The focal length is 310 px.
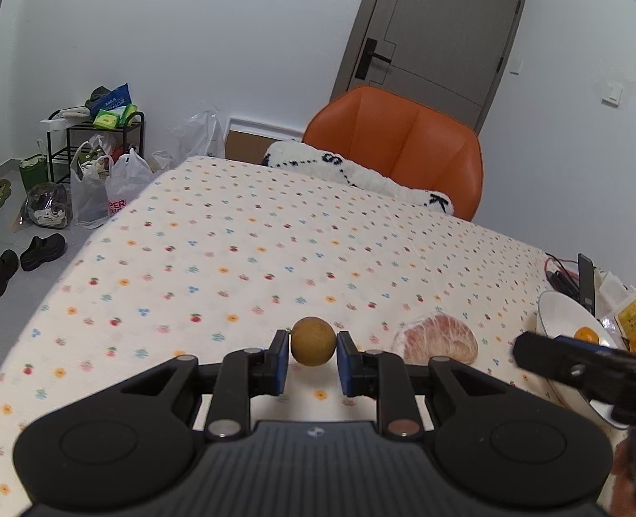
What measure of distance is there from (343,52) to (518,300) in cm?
147.4

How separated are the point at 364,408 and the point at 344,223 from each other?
230mm

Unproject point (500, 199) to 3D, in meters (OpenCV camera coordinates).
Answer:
(0.913, -0.298, 1.323)

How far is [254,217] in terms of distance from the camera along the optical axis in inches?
12.49

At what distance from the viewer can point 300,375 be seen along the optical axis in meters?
0.183

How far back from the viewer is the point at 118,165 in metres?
1.091

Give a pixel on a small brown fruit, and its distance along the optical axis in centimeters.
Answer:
[312,341], 14.6 centimeters

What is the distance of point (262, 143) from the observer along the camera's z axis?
4.930 feet

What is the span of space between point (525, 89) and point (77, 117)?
94.17 inches

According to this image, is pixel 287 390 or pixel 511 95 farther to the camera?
pixel 511 95

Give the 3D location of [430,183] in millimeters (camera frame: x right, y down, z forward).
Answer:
(292, -195, 745)

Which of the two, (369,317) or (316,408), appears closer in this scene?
(316,408)

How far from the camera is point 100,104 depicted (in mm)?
1176

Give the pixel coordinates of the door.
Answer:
[433,52]

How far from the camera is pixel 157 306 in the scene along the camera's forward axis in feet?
0.627

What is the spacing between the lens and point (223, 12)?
113.1 cm

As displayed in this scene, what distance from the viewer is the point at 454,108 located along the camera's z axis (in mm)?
1466

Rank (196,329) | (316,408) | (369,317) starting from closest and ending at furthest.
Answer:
(316,408)
(196,329)
(369,317)

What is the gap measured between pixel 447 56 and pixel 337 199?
1501 millimetres
